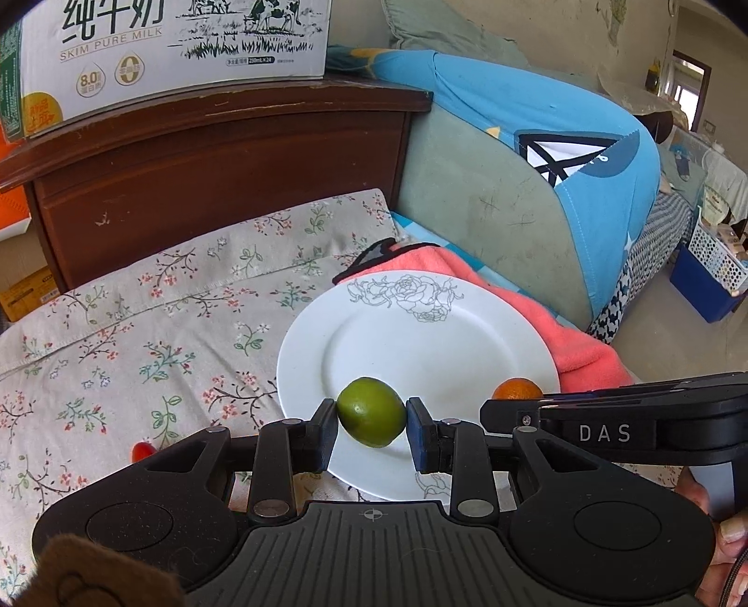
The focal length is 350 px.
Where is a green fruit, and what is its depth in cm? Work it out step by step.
Location: (370, 409)
Endpoints: (346, 387), (396, 436)
Apparent size = √((396 - 346)² + (436 - 387)²) = 70 px
Real size ≈ 2.9 cm
Distance = focal length × real size / apparent size = 350 × 2.9 / 70 = 14.5 cm
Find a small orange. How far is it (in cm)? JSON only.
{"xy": [518, 388], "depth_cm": 18.4}
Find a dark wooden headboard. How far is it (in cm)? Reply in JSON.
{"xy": [120, 186], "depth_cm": 23.6}
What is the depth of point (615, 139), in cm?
23.3
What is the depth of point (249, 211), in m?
0.345
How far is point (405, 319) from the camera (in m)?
0.284
